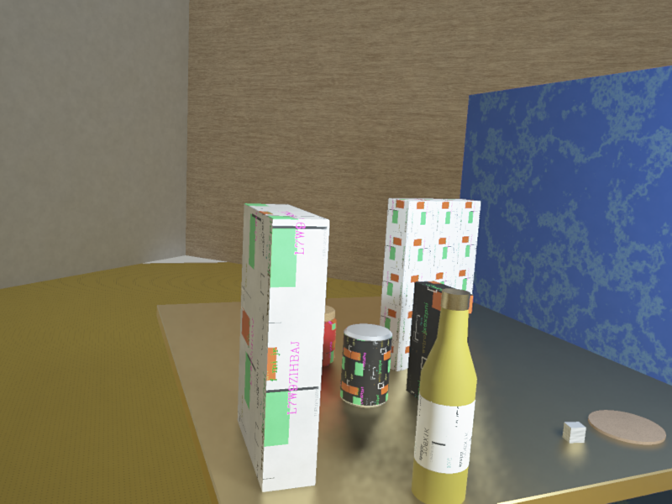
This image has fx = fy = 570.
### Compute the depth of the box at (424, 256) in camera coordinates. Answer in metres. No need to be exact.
1.01 m.

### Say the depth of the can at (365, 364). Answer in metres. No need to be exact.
0.84 m.

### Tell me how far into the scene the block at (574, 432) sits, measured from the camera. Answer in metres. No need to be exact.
0.78 m.

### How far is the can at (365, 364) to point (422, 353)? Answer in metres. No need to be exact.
0.10 m.

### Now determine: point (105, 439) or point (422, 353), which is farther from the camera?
Point (105, 439).

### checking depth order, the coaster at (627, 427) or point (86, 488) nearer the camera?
The coaster at (627, 427).

